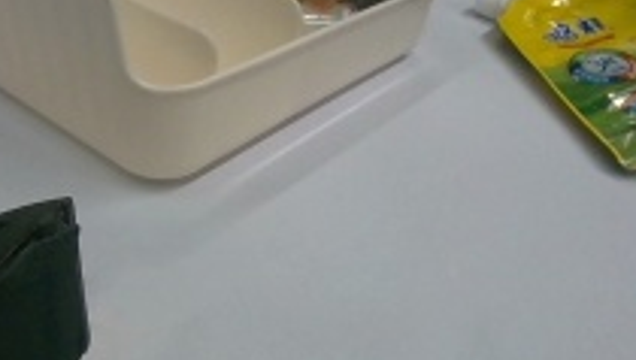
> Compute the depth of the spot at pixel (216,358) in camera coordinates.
The spot at pixel (216,358) sits about 21.0 cm away.
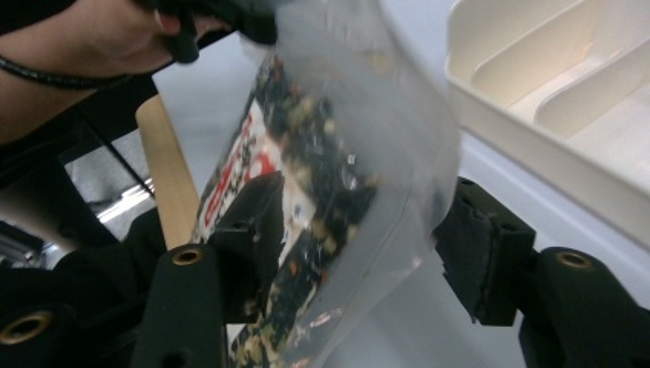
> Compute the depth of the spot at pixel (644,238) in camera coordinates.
The spot at pixel (644,238) sits about 18.5 cm away.
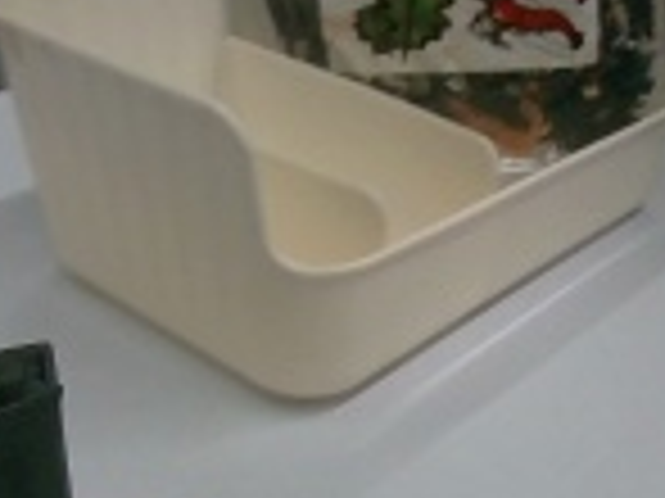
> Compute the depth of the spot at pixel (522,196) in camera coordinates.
The spot at pixel (522,196) sits about 30.9 cm away.
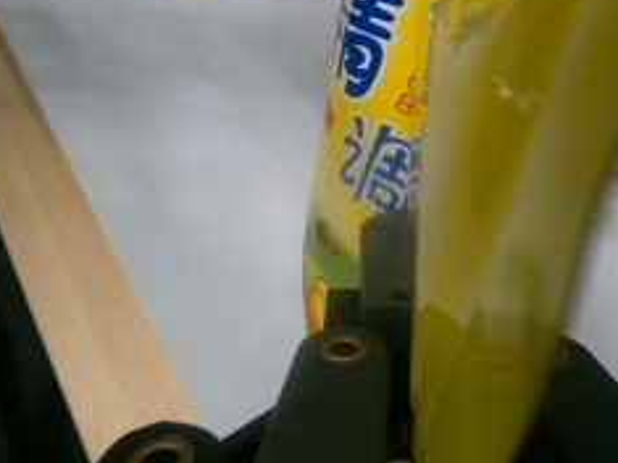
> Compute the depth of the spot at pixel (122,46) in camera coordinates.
The spot at pixel (122,46) sits about 38.2 cm away.
